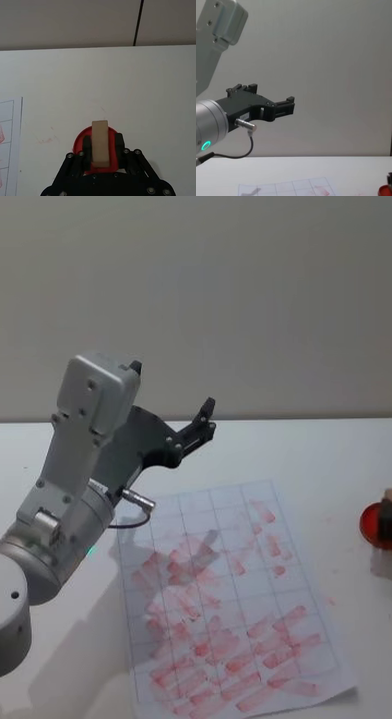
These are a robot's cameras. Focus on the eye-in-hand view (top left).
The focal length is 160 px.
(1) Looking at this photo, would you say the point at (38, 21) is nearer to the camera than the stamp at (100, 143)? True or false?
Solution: false
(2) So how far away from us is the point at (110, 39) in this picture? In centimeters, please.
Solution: 29.5cm
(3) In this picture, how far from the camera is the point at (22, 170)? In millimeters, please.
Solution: 205mm
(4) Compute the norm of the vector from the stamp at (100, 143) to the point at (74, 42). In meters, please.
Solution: 0.208m
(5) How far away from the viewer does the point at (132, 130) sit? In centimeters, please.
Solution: 22.4cm
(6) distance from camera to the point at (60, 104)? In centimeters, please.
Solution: 24.3cm
